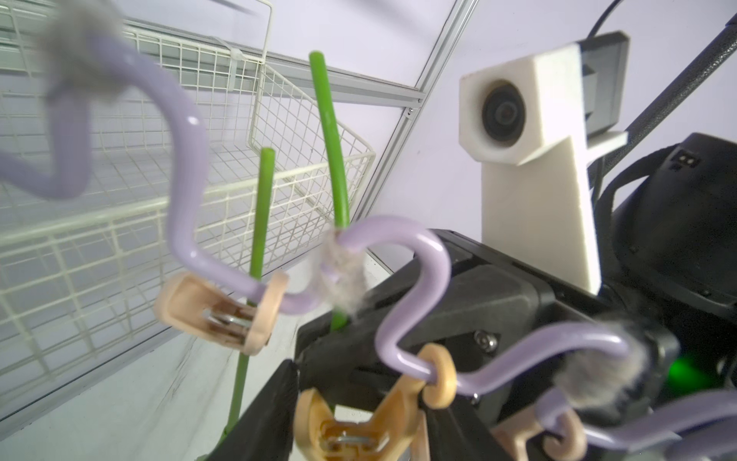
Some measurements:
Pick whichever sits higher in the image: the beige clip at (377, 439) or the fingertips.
the fingertips
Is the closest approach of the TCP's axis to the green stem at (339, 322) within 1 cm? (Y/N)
N
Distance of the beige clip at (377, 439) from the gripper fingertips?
20 mm
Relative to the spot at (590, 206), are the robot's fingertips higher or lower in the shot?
lower
